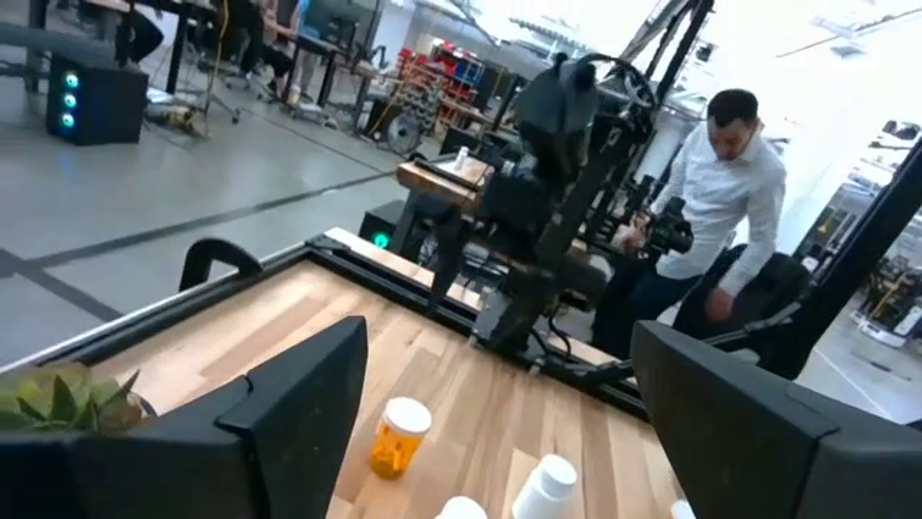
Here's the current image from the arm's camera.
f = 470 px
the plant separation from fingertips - 12 in
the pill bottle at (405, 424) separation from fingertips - 14 in
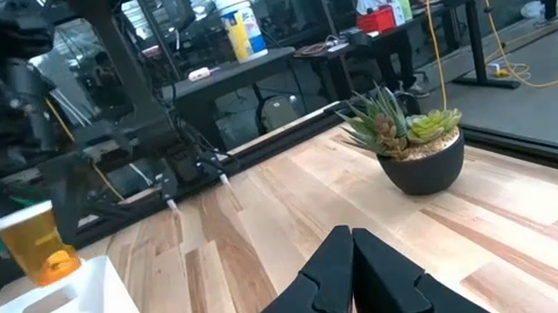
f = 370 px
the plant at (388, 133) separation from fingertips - 12 in
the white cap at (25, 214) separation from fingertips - 13 in
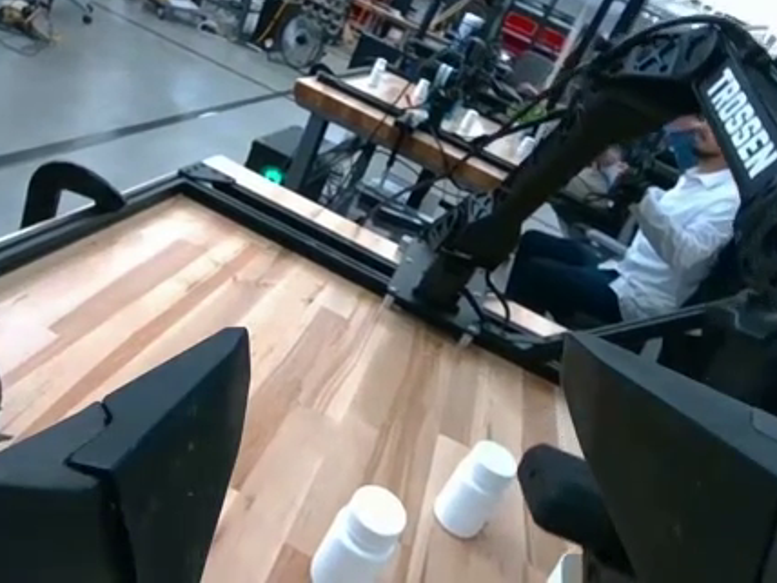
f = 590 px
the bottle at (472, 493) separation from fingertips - 15 in
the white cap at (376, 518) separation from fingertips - 11 in
